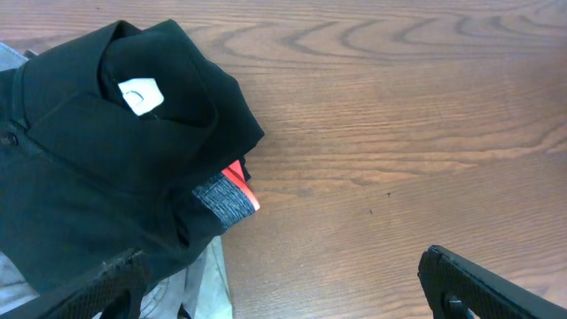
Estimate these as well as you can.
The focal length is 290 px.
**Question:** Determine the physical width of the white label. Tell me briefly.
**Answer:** About 2.8 cm, judging by the image.

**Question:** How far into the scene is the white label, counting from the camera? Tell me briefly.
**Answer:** About 24.3 cm.

